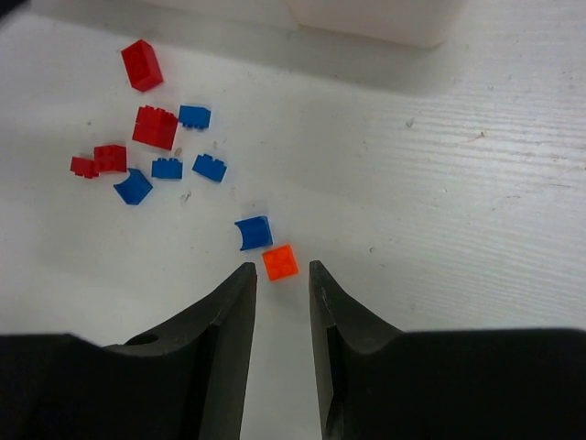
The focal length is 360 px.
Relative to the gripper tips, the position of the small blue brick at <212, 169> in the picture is higher.
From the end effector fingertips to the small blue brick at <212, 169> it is 8.0 centimetres.
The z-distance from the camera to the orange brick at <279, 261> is 19.1 centimetres.
